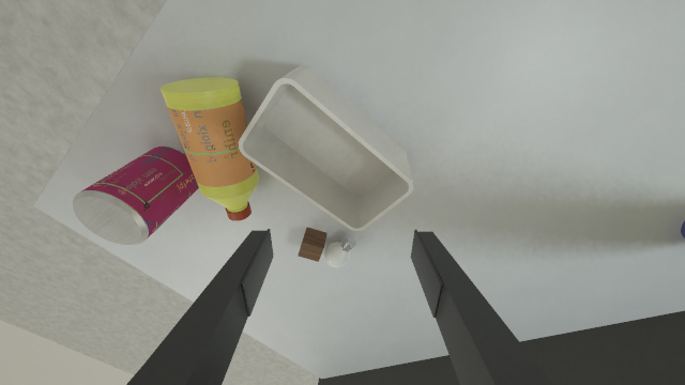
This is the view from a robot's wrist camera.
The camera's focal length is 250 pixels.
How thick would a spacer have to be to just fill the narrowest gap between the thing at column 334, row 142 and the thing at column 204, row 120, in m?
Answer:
0.007 meters
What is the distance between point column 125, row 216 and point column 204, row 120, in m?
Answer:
0.129 meters
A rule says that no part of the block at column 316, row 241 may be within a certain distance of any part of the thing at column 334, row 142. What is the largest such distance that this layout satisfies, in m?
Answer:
0.083 meters
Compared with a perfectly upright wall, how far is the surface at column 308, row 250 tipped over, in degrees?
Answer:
89°
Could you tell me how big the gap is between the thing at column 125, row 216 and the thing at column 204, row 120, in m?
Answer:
0.026 meters
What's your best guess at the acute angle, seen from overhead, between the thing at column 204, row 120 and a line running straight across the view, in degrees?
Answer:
90°
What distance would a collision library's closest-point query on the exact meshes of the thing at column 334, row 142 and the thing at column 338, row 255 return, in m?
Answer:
0.062 meters
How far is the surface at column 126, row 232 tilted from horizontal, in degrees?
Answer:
0°
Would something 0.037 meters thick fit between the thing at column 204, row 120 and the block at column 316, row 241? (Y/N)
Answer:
Y
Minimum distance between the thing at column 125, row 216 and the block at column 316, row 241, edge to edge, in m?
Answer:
0.161 meters
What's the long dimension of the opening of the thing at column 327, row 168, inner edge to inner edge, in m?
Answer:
0.153 meters
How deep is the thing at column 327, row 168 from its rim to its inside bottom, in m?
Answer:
0.062 meters
